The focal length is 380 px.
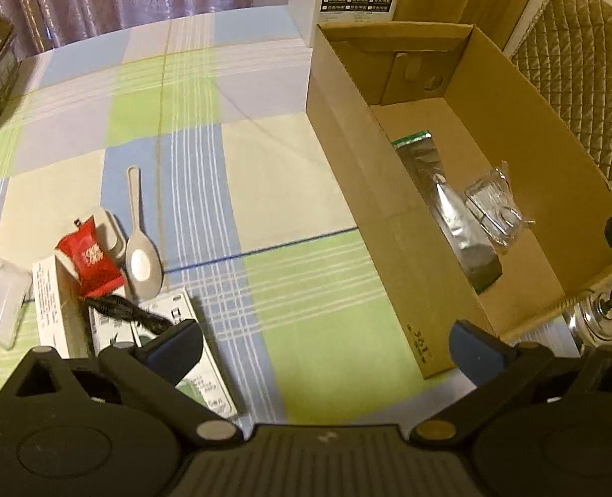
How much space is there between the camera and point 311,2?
0.446 meters

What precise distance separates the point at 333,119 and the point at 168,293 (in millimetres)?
230

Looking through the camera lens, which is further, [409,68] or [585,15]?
[585,15]

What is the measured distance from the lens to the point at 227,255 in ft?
1.153

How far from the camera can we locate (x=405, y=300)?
310 millimetres

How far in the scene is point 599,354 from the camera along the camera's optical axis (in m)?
0.071

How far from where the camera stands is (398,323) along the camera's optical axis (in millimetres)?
334

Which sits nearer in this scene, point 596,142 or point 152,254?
point 152,254

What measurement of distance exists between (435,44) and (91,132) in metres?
0.436

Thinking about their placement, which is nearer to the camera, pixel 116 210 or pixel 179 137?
pixel 116 210

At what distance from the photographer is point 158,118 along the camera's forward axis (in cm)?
42.0

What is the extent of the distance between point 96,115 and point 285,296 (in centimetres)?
34.4

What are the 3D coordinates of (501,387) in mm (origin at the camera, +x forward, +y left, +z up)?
(72, -43, -32)

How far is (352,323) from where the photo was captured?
332mm

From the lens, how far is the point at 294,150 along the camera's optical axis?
1.361 ft

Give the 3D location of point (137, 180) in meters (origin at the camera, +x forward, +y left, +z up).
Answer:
(0.375, 0.184, 0.072)

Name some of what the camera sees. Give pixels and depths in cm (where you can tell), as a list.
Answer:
- checked-cloth counter (284,194): 38.7 cm
- red sachet (95,264): 28.8 cm
- white spoon (141,244): 32.9 cm
- black cable (133,312)
- open brown cardboard box (349,133): 32.5 cm
- clear plastic case (7,307)

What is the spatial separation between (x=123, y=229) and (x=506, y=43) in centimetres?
98.0
